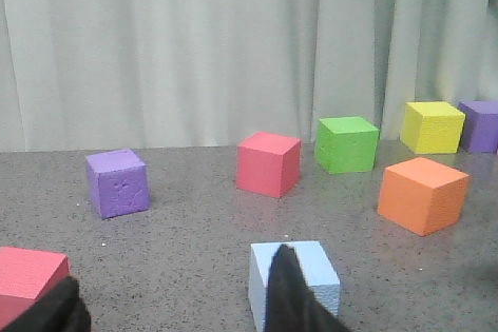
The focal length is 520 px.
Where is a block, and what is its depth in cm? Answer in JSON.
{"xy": [423, 191], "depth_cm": 54.4}
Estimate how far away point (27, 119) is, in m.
0.783
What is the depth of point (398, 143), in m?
0.794
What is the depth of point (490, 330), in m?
0.432
